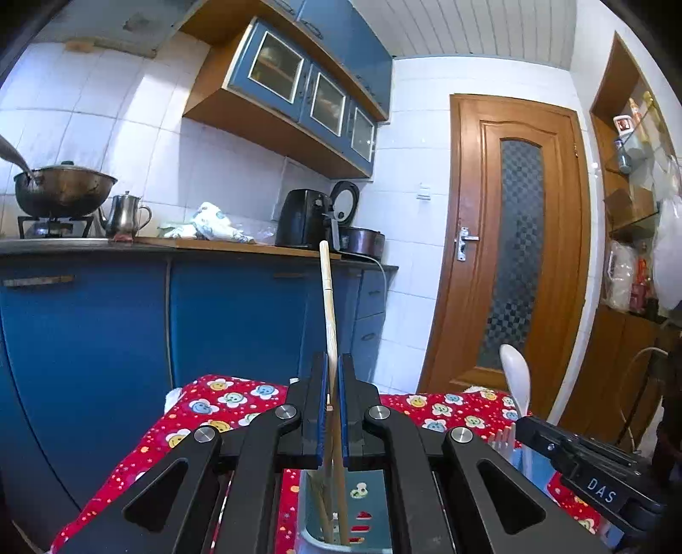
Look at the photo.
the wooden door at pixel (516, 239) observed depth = 1117 mm.
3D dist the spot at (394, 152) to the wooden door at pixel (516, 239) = 883 mm.
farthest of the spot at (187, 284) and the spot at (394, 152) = The spot at (394, 152).
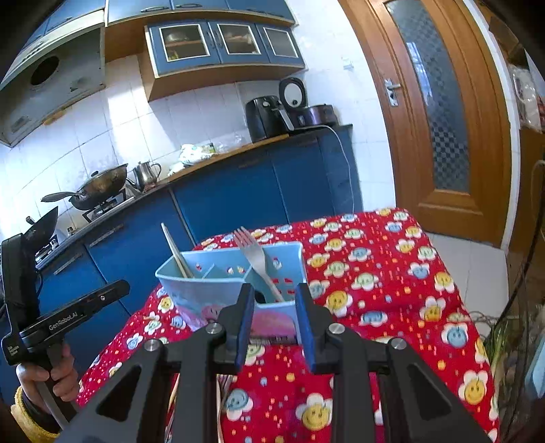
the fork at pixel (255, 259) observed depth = 247 mm.
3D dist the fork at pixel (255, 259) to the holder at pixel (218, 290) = 61 mm.
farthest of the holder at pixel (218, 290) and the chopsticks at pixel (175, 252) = The chopsticks.
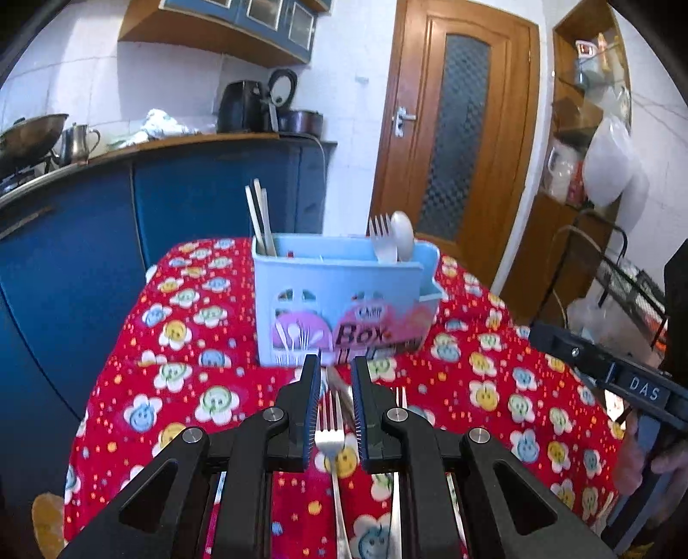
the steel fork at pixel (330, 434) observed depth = 191 mm.
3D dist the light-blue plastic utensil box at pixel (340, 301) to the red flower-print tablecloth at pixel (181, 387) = 168 mm.
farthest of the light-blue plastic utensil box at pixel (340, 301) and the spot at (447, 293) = The spot at (447, 293).
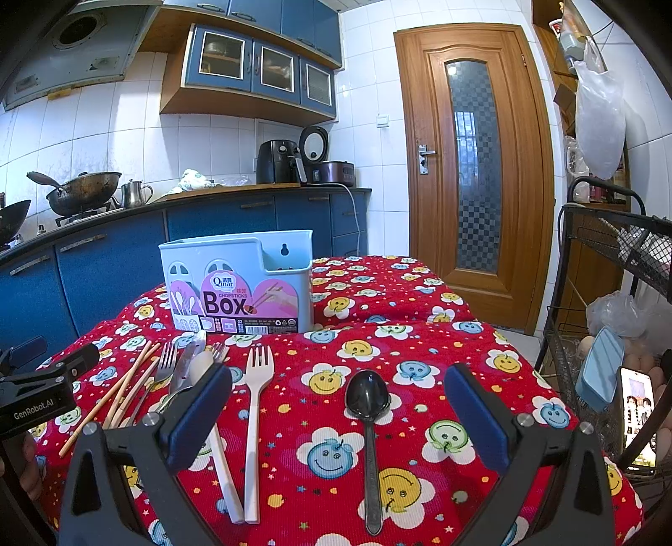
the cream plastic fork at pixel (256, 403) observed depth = 165 mm.
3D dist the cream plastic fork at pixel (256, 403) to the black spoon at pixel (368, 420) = 79 mm.
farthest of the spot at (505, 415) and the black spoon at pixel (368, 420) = The black spoon at pixel (368, 420).
